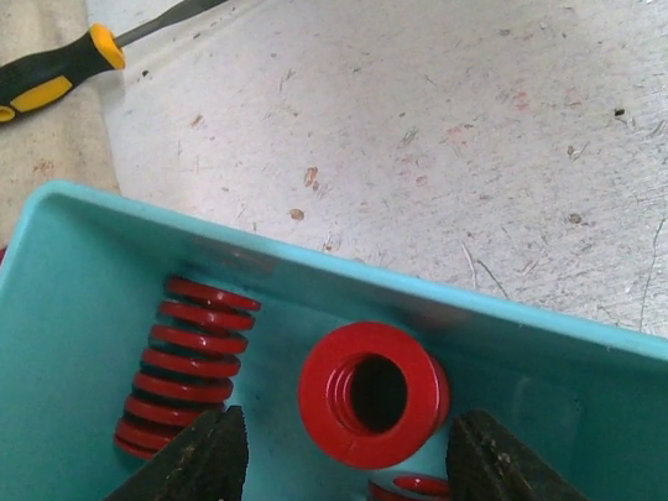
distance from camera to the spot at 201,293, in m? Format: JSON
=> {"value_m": 0.141}
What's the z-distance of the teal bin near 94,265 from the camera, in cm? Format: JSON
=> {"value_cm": 12.4}
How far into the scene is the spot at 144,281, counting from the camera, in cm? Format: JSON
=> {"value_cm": 14.0}
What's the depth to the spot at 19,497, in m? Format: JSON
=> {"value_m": 0.118}
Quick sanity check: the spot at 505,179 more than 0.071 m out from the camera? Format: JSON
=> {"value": true}
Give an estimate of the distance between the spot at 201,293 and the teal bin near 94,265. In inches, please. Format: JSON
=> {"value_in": 1.2}
